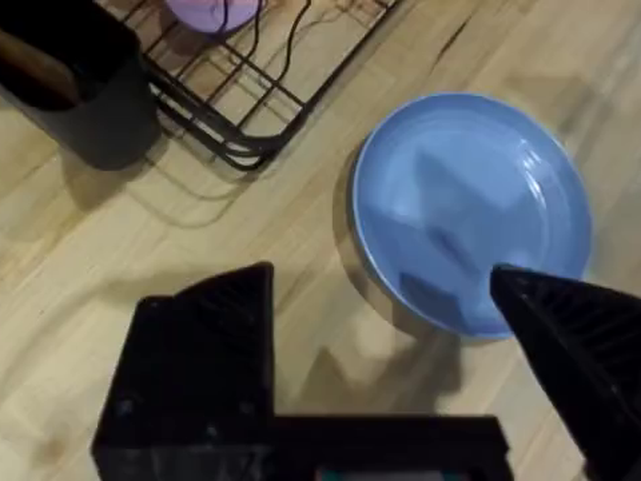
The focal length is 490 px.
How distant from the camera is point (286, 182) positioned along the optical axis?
0.35 meters

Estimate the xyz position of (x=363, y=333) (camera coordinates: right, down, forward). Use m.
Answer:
(0.029, 0.062, 0.330)

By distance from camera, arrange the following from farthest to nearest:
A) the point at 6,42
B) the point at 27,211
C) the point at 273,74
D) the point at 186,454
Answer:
1. the point at 273,74
2. the point at 27,211
3. the point at 6,42
4. the point at 186,454

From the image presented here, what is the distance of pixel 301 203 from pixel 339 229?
33mm

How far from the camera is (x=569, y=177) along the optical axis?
376mm

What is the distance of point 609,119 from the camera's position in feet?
1.40

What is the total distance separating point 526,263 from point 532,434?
117 mm

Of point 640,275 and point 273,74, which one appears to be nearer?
point 273,74

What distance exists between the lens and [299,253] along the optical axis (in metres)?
0.33

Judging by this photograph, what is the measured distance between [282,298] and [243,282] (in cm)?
16.7

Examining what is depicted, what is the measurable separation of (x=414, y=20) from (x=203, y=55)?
0.18 meters

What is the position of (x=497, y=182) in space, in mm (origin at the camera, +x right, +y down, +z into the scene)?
(133, -44, 382)

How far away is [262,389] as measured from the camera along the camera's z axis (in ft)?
0.38

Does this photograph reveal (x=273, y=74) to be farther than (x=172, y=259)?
Yes

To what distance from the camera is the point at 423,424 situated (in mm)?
104

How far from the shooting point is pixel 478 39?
420 mm

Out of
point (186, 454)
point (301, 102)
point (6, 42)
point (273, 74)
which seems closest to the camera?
point (186, 454)

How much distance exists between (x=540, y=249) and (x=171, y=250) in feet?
0.87

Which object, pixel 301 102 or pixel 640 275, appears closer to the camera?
pixel 301 102

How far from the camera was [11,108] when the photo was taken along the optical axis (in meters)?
0.31

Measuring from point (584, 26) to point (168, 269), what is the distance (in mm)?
412

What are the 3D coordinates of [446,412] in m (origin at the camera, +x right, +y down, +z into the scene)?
(0.083, 0.113, 0.329)

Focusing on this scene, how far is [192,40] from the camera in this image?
356mm
